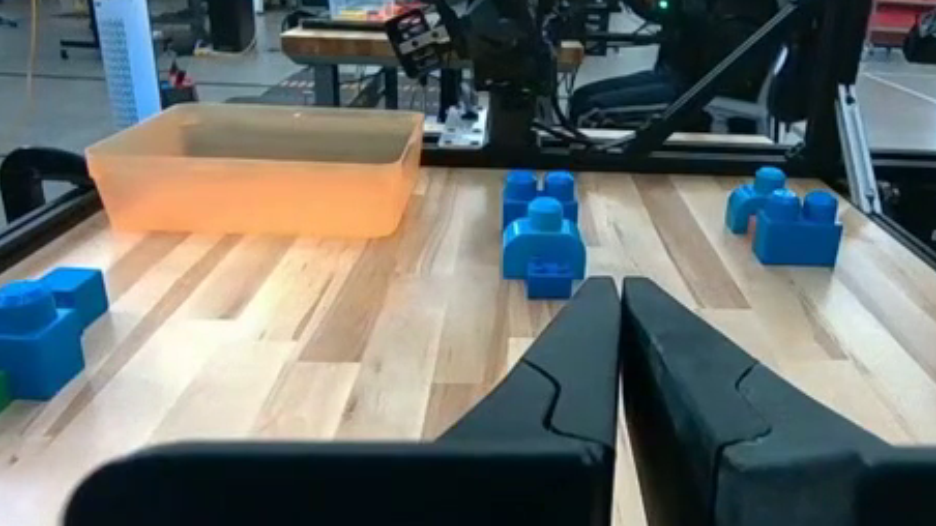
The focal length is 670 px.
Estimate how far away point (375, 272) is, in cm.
50.8
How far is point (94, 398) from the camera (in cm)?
35.6
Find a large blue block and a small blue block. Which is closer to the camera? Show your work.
Large blue block: pixel (541, 239), depth ≈ 49.7 cm
Small blue block: pixel (75, 284), depth ≈ 40.2 cm
Depths: 40.2 < 49.7
Answer: small blue block
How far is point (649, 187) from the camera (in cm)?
71.8
